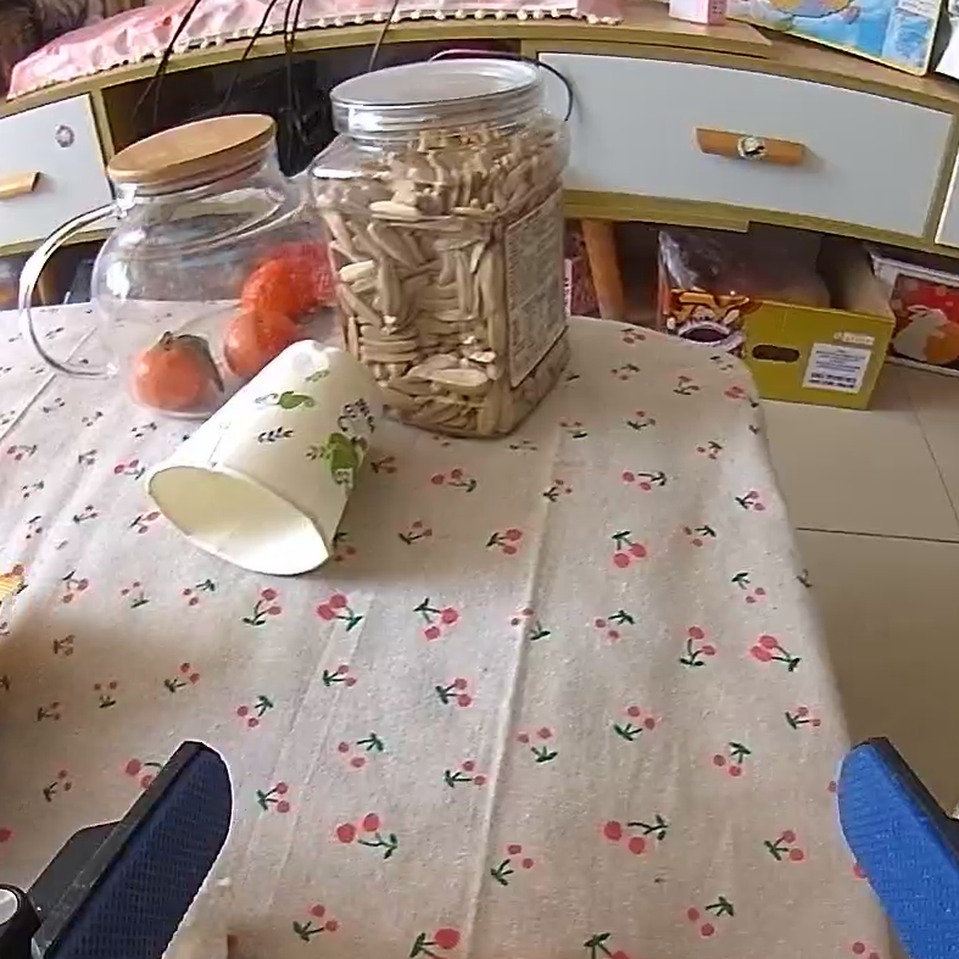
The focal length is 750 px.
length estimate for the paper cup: 9.4 cm.
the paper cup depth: 24.0 cm.
